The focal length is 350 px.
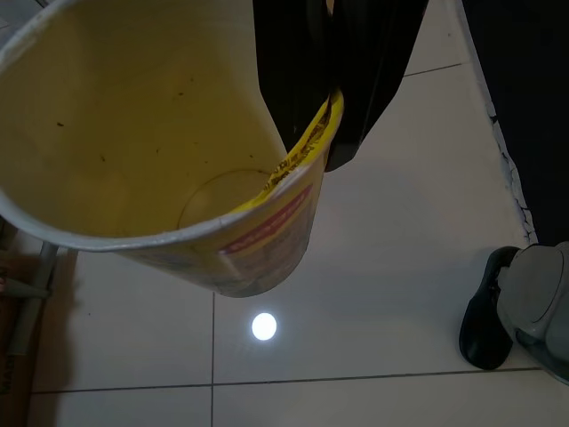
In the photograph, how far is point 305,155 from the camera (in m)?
0.061

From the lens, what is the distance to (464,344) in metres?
0.504

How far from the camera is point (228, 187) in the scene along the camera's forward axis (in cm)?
15.5

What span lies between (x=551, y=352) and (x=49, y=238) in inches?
13.89

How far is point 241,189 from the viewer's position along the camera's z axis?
153 millimetres

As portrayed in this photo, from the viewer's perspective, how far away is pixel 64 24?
0.260 ft

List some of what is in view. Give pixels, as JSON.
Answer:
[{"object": "empty yellow paper cup", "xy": [133, 133]}]

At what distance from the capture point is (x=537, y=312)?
296 mm

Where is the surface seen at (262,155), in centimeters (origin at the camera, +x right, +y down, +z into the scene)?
(-0.9, -2.7, 14.9)

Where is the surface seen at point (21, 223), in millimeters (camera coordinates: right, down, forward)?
(-49, 1, 64)

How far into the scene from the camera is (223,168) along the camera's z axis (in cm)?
15.7

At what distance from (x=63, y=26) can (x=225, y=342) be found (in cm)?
57.7

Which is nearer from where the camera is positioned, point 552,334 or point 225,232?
point 225,232

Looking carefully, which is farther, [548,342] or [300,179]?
[548,342]

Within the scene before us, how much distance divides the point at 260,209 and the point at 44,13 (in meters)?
0.066

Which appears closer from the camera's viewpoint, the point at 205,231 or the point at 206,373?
the point at 205,231

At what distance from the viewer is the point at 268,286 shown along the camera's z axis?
128 millimetres
